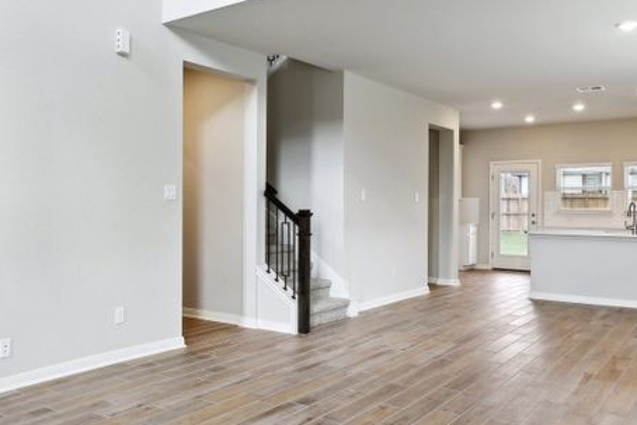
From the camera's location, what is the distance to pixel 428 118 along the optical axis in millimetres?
8558

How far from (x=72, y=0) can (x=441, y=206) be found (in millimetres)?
6855

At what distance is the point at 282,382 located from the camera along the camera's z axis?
409 centimetres

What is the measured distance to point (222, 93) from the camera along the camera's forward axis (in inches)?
238

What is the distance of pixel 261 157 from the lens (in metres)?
5.82

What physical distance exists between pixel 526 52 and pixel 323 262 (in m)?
2.92

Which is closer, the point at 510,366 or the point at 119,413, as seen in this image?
the point at 119,413

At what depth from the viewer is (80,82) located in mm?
4112

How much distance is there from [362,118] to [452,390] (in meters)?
3.69

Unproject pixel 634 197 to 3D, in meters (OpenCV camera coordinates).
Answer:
(5.17, -0.27, 10.63)

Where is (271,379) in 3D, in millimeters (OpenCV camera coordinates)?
(-336, 1140, 4140)

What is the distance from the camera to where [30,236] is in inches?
150

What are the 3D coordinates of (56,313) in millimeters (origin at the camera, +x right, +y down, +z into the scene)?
(-1809, 695, 3995)

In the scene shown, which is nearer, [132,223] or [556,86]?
[132,223]

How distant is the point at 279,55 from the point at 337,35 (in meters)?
0.88

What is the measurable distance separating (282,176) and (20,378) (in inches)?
153

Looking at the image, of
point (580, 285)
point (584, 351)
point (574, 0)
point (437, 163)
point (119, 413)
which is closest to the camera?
point (119, 413)

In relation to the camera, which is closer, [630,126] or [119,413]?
[119,413]

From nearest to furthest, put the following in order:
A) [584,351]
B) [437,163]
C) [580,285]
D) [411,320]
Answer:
[584,351] < [411,320] < [580,285] < [437,163]

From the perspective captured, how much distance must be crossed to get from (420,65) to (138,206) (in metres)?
3.35

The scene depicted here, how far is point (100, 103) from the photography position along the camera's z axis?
168 inches

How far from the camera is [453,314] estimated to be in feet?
22.5

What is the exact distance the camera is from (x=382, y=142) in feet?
24.2
